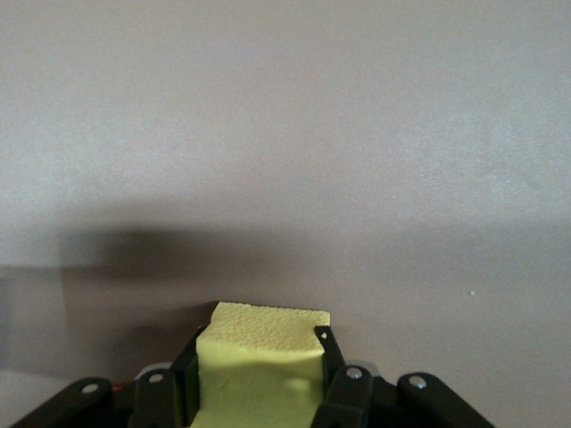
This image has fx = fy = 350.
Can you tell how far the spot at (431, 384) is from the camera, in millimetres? ~106 millimetres
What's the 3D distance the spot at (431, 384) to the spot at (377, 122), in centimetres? ~12.8 centimetres
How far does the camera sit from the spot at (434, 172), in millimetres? ~181 millimetres
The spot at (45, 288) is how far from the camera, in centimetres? ~20.5 centimetres
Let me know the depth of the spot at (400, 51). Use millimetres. ~181 millimetres
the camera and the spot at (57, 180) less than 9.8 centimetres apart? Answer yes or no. No
